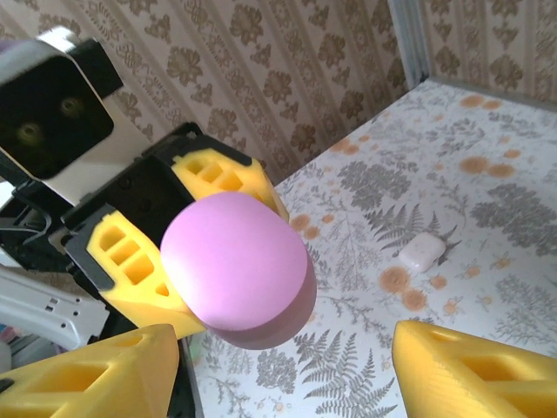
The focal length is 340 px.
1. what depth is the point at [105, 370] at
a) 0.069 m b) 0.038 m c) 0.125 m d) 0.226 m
a)
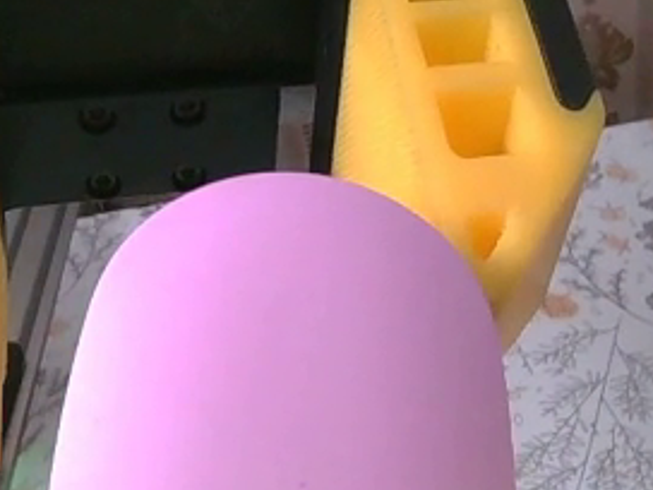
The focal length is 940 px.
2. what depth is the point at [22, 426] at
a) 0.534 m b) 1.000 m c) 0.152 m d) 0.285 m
a)
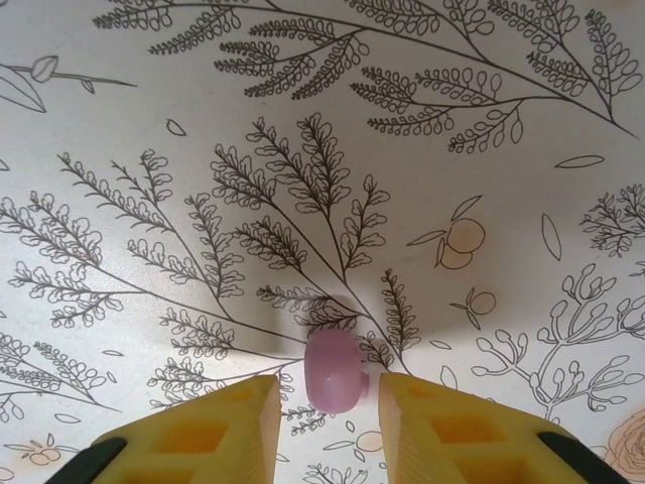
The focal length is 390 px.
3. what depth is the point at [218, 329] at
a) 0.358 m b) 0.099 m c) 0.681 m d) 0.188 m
b)
